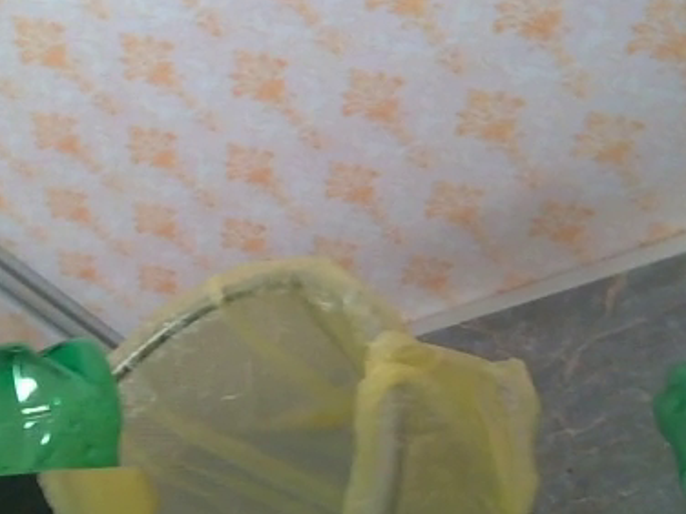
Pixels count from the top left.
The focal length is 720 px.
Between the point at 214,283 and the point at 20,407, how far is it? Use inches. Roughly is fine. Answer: 6 in
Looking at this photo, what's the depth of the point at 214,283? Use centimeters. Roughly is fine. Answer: 36 cm
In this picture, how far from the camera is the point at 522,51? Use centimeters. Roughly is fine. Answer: 52 cm
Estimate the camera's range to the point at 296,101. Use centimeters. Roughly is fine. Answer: 60 cm
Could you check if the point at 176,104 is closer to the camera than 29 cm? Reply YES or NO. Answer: NO
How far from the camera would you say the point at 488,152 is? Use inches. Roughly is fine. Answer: 23 in
